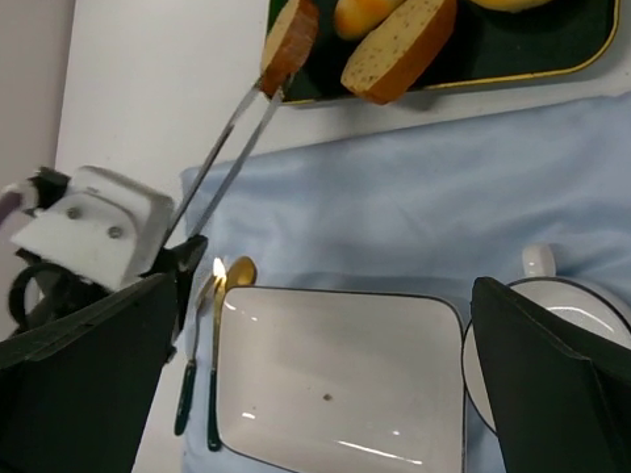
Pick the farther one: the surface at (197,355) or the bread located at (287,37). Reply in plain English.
I'd go with the surface at (197,355).
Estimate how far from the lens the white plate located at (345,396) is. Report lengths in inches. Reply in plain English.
17.0 inches or so.
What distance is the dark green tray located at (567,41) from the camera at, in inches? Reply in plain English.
About 13.4 inches.
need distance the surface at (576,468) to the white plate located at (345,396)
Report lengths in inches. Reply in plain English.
Best guess: 14.4 inches.
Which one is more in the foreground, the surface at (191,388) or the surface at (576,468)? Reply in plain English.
The closer one is the surface at (576,468).
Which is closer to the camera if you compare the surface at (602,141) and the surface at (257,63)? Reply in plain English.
The surface at (602,141), I think.
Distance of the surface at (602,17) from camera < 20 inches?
Yep.
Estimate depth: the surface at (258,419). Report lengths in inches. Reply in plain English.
It's roughly 19.1 inches from the lens.
